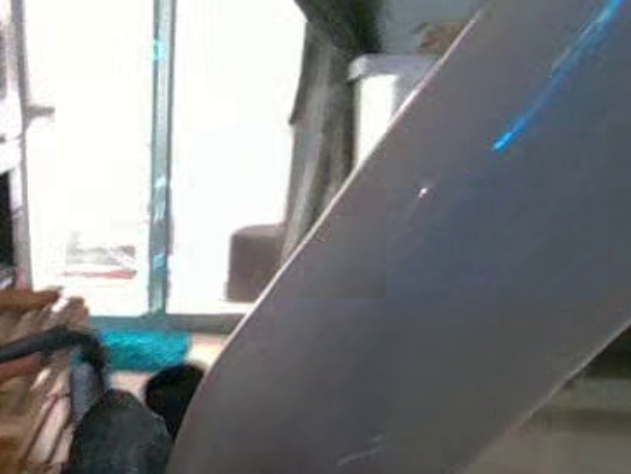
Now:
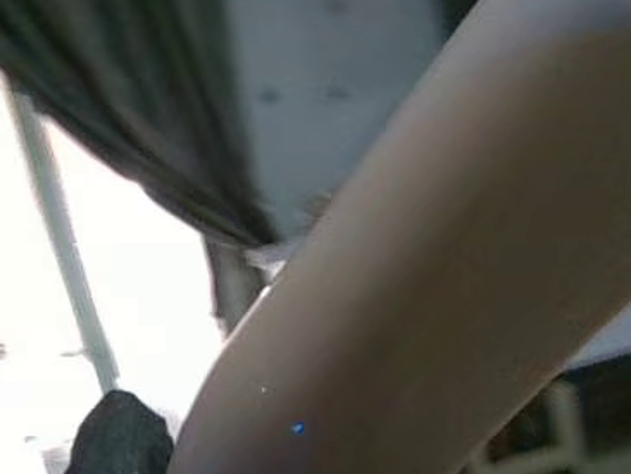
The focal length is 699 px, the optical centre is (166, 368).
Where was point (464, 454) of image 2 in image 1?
on the gripper
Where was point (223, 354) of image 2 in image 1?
moved
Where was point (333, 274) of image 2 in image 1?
on the gripper
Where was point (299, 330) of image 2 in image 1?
moved
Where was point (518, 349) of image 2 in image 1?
on the gripper
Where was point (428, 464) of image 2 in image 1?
on the gripper
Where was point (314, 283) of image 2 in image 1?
on the gripper
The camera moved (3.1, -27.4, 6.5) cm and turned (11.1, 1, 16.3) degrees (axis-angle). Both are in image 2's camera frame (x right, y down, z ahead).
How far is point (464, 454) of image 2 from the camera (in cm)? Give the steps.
Match in image 1: it moves with the camera, so can't triangulate
Estimated depth: about 5.9 cm
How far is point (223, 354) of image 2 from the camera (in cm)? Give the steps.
Match in image 1: it moved, so can't triangulate
Estimated depth: about 6.7 cm
